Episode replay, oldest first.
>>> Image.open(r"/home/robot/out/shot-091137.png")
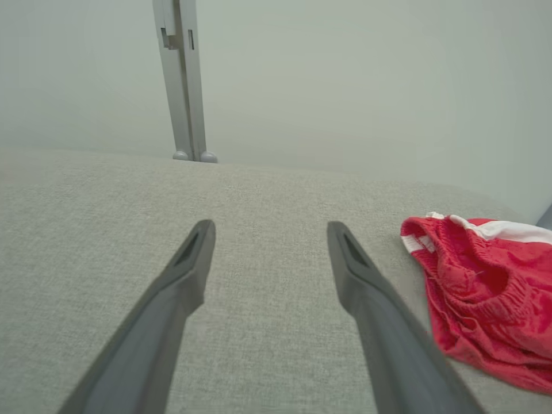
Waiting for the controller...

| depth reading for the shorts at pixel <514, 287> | 18.5 cm. |
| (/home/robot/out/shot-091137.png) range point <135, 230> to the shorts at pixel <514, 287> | 29.7 cm. |
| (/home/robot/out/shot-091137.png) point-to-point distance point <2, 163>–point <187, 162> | 24.5 cm. |
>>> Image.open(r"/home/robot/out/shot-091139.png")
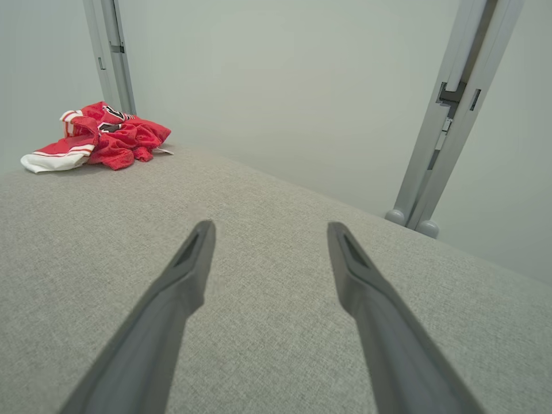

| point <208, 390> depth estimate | 17.1 cm. |
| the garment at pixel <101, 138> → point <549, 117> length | 68.8 cm. |
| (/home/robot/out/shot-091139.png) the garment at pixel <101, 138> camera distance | 40.6 cm. |
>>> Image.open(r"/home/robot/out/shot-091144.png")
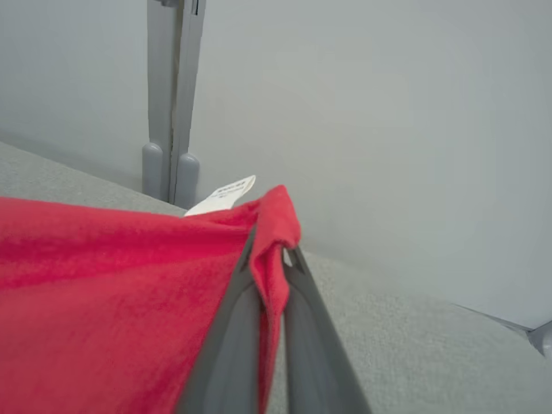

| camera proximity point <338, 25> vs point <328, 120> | Point <338, 25>. |
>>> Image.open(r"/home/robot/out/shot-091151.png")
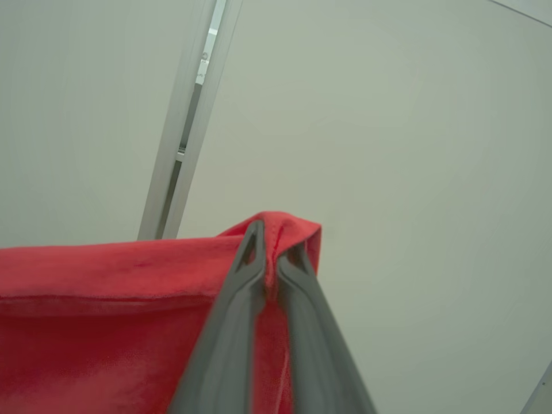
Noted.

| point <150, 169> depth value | 60.3 cm. |
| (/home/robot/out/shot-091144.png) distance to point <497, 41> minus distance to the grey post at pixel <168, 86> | -9.3 cm. |
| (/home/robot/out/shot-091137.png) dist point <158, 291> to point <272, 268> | 17.3 cm. |
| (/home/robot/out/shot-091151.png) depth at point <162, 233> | 63.4 cm. |
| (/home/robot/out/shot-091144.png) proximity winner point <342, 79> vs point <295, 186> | Point <342, 79>. |
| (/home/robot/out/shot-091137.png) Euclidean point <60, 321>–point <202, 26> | 56.4 cm. |
